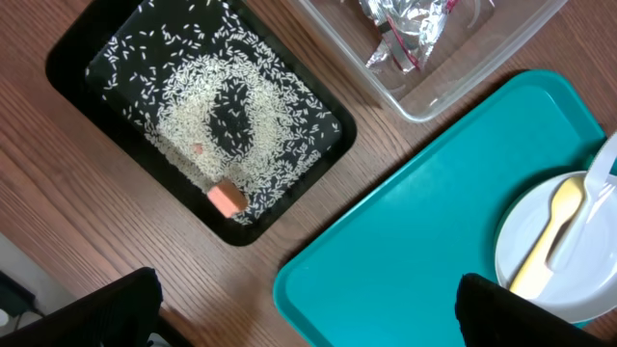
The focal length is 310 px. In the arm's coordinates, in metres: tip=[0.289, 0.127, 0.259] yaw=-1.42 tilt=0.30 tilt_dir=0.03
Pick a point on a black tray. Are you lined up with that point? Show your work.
Black tray: pixel (106, 14)
Going straight down, the gripper lands at: (300, 167)
Offset right in the picture ≈ -0.192 m
Offset up in the picture ≈ 0.154 m
Picture right, in the arm's axes = (cos(yaw), sin(yaw)) = (cos(-1.42), sin(-1.42)) = (0.150, -0.989)
Picture up, in the arm's axes = (-sin(yaw), cos(yaw)) = (0.989, 0.150)
Move = offset right · picture right + offset up · picture up = -0.192 · (0.150, -0.989) + 0.154 · (0.989, 0.150) = (0.124, 0.213) m
Target = tip + move = (0.289, 0.127) + (0.124, 0.213) = (0.413, 0.340) m
Distance to move = √(0.124² + 0.213²) = 0.246 m
Lined up (within 0.02 m)? 0.246 ≥ 0.02, so no
